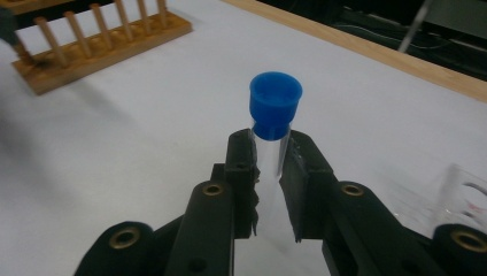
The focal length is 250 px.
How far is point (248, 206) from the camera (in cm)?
7.9
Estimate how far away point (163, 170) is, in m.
0.233
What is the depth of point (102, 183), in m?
0.222
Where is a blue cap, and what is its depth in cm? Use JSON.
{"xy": [276, 90], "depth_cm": 7.2}
